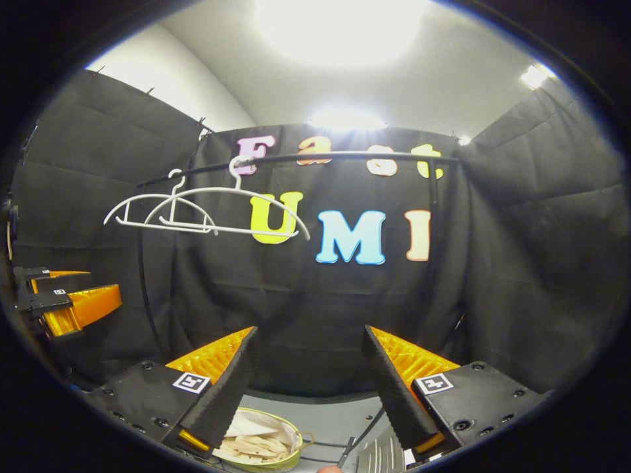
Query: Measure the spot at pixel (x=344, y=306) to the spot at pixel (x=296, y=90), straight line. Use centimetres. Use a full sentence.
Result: The estimated distance from the spot at pixel (x=296, y=90) to the spot at pixel (x=344, y=306) is 256.6 cm.
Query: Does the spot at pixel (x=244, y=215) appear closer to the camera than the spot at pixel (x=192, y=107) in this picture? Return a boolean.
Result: true
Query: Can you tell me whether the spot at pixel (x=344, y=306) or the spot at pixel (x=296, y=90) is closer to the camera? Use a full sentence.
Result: Looking at the spot at pixel (x=344, y=306) and the spot at pixel (x=296, y=90), the camera sits closer to the spot at pixel (x=344, y=306).
